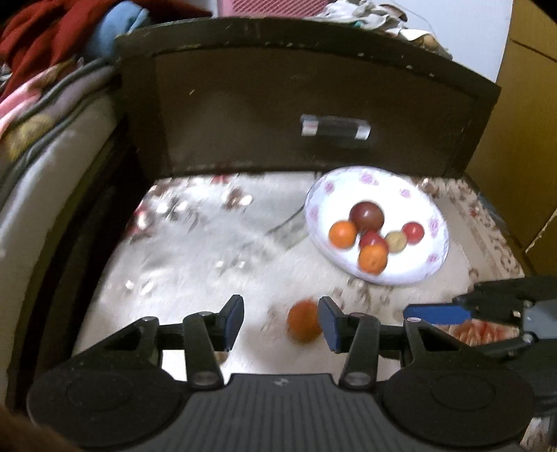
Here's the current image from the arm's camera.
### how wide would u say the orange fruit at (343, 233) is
3.0 centimeters.

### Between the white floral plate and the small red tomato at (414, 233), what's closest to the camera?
The small red tomato.

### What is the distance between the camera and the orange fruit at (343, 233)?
26.6 centimeters.

